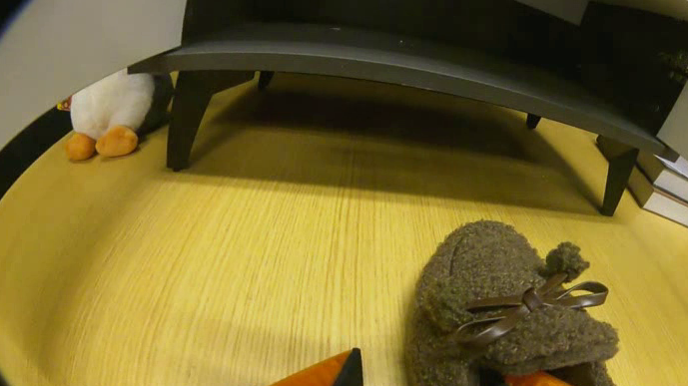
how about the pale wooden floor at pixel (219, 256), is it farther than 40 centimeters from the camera no
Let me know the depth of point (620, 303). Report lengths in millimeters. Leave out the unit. 153
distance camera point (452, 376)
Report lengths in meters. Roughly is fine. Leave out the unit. 0.09
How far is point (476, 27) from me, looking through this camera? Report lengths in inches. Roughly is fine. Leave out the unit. 15
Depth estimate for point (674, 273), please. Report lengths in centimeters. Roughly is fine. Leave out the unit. 17
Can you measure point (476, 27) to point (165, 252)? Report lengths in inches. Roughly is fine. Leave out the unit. 19
